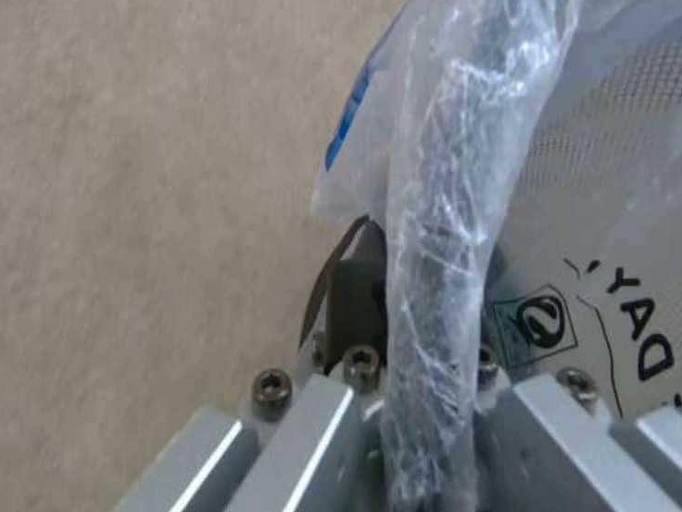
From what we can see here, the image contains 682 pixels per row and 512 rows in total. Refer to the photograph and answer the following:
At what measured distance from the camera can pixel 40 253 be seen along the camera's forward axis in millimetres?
388

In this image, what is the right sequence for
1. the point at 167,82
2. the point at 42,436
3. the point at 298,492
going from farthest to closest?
the point at 167,82 → the point at 42,436 → the point at 298,492

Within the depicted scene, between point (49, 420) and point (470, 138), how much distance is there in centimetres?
40.2

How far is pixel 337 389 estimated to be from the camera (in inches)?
3.81

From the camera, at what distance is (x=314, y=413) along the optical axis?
92 mm

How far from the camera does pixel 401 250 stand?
0.102 meters

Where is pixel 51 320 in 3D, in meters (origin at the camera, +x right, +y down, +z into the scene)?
(-0.246, 0.041, 0.382)

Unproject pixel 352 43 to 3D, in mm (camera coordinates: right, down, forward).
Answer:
(13, -176, 493)

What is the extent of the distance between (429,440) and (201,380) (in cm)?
32.8

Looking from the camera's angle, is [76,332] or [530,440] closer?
[530,440]

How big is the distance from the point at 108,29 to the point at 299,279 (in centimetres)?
26.0

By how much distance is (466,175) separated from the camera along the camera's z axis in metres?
0.097

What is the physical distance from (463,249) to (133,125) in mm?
402

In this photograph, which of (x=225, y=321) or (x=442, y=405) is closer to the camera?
(x=442, y=405)

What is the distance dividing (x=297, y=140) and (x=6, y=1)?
282 millimetres

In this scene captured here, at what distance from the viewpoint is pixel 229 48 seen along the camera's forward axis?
0.457 m

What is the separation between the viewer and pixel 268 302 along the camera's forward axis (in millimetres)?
420

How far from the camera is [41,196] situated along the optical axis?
0.395 metres

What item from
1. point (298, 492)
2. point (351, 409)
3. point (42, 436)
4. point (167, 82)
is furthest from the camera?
point (167, 82)

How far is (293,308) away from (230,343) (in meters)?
0.063

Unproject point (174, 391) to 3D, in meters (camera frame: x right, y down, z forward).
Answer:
(-0.144, 0.088, 0.389)

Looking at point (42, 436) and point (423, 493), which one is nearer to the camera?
point (423, 493)

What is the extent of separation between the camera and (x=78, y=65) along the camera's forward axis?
16.56 inches
